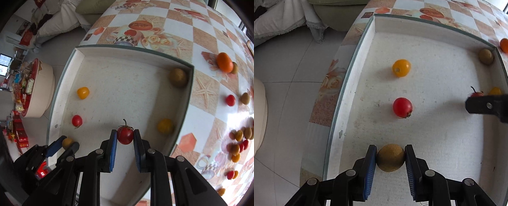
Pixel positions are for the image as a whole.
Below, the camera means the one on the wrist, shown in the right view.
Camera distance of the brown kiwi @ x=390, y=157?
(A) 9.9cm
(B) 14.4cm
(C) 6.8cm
A
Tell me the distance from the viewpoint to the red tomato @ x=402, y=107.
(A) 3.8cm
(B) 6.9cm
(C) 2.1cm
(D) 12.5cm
D
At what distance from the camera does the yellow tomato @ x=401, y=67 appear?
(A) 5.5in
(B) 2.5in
A
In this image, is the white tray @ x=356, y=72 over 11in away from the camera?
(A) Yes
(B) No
B
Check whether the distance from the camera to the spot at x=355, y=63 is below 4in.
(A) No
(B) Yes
A
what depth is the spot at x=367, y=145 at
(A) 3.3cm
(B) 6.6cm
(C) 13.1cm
C
